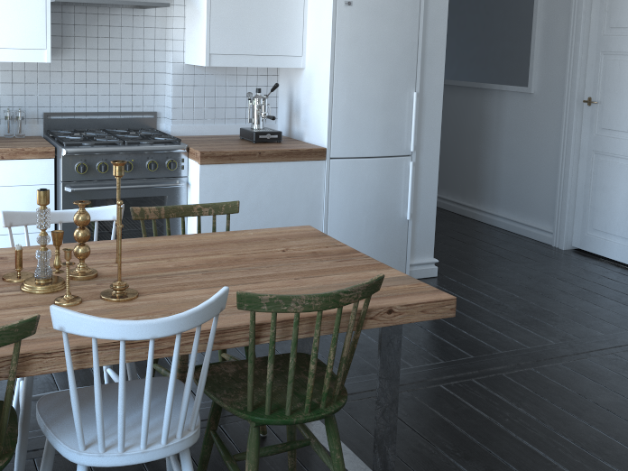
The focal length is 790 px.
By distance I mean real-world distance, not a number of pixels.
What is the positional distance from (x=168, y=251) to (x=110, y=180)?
5.07 ft

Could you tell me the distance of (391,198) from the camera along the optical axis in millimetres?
4898

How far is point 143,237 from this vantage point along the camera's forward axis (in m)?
3.07

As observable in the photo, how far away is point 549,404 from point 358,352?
912mm

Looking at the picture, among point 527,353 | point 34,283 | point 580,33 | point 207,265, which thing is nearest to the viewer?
point 34,283

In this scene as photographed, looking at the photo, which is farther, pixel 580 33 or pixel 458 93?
pixel 458 93

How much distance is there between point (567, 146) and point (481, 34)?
136 cm

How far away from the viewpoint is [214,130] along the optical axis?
5.02 metres

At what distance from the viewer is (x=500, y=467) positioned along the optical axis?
118 inches

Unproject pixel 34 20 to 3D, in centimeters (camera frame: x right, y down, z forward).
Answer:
(-152, -116, 415)

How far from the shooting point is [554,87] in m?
6.07

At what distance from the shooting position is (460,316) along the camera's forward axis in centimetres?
456

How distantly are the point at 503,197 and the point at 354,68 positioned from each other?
2599 mm

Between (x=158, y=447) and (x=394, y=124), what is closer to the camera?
(x=158, y=447)

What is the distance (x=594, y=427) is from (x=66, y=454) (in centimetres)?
217

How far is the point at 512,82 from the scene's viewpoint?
21.1 feet

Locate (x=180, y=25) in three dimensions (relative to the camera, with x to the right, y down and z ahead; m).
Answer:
(-0.82, -1.29, 4.76)

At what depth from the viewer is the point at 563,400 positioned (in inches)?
141

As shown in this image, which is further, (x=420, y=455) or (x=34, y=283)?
(x=420, y=455)

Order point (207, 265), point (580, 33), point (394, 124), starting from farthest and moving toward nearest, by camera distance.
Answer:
point (580, 33), point (394, 124), point (207, 265)

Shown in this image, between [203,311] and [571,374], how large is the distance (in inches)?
93.5

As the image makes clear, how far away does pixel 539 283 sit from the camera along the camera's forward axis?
17.2 ft

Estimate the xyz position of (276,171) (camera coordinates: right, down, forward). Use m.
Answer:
(-0.21, -0.36, 4.53)
